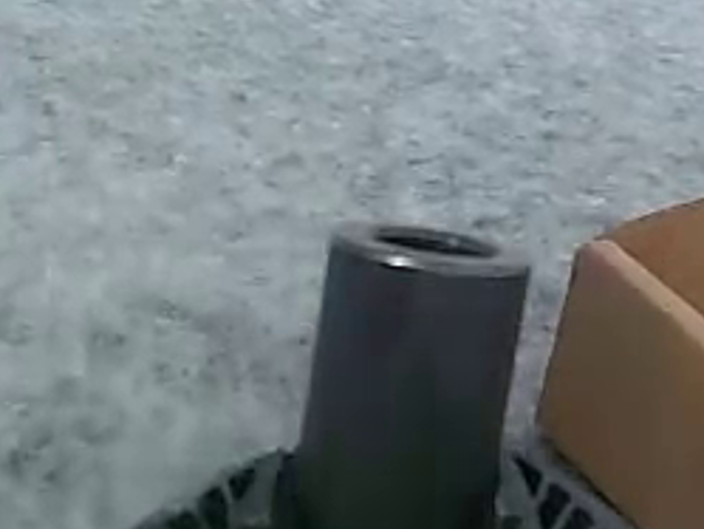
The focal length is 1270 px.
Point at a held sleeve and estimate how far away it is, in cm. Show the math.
Position in the image: (402, 405)
Opposite edges: (305, 420), (498, 450)
Size in pixels = sqrt((498 - 305)^2 + (450 - 420)^2) = 195 px
Actual size: about 1.9 cm
Distance = focal length * actual size / size in pixels = 1270 * 1.9 / 195 = 12.4 cm
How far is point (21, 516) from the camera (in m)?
0.19
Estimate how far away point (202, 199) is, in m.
0.27
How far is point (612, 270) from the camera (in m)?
0.21
